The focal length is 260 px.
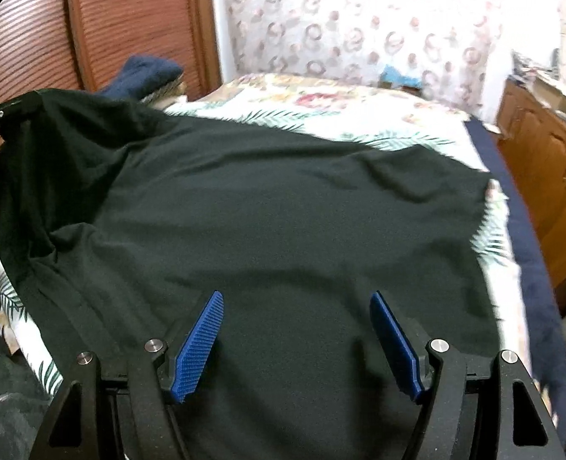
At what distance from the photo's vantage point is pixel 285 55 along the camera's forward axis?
1885 millimetres

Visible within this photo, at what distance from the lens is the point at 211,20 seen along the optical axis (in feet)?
3.977

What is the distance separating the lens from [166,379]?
6.4 cm

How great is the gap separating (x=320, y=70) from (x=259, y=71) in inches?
22.43

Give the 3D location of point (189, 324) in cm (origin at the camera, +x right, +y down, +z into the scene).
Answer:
(-3.6, 3.6, 9.1)

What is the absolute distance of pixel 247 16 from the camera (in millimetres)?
1693

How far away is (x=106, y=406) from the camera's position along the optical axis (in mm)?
55

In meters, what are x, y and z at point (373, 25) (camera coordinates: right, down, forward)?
(0.673, -1.577, 1.459)

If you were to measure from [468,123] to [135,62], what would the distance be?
1508mm

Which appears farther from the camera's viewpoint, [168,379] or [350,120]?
[350,120]

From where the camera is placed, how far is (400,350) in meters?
0.075

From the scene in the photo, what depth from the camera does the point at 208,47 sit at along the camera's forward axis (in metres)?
1.243

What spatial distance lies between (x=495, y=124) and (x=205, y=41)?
228.9cm

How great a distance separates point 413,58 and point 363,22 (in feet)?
1.575

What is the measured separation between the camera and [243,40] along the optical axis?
1.874 metres

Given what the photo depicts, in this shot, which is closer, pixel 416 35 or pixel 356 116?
pixel 356 116

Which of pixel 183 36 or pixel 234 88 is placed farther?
pixel 234 88

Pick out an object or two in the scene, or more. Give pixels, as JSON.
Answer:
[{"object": "black garment", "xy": [281, 201]}]
